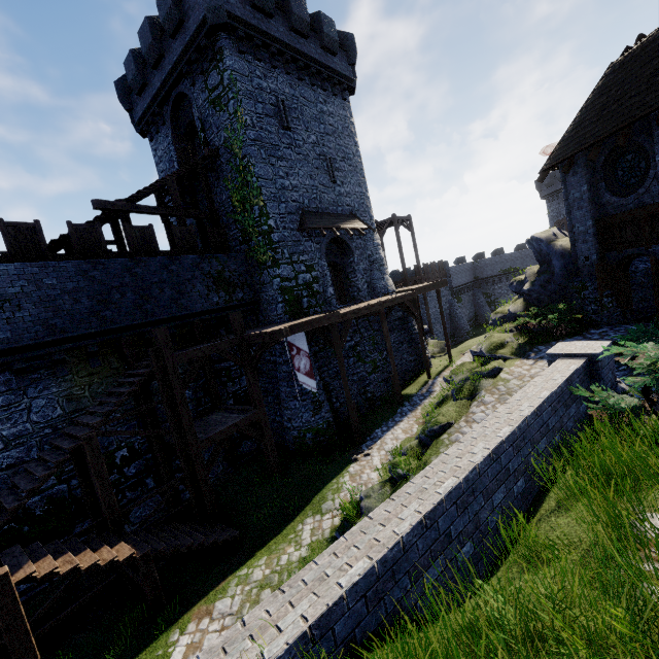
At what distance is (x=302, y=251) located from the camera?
17688 millimetres

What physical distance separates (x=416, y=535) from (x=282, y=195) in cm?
1672

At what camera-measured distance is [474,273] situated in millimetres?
45438

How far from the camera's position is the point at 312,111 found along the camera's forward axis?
63.5ft

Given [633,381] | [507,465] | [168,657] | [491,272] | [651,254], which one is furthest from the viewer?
[491,272]

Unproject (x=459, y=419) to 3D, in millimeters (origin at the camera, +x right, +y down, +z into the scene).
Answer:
(4466, 3089, 11297)

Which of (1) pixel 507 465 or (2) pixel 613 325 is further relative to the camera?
(2) pixel 613 325

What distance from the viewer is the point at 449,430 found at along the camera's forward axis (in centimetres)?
1088

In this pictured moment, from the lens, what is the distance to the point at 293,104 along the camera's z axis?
59.9 feet

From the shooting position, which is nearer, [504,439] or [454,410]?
[504,439]

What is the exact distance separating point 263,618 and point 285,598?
0.22 m

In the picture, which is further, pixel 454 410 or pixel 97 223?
pixel 97 223

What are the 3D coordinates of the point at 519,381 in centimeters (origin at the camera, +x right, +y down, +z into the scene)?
(689, 189, 1195)

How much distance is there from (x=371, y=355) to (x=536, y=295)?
30.3 feet

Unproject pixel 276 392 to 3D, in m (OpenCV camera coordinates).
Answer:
(-2.70, 3.22, 16.75)

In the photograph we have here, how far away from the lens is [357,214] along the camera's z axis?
2169cm

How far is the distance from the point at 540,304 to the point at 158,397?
18434 millimetres

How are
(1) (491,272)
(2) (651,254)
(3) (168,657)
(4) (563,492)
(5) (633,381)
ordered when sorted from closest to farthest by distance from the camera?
(4) (563,492) < (5) (633,381) < (3) (168,657) < (2) (651,254) < (1) (491,272)

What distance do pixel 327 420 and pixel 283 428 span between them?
96.0 inches

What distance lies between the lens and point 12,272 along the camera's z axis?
1029 cm

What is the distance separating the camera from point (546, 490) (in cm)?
477

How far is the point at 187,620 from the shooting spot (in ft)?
25.8

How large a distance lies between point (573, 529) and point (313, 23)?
26144 mm
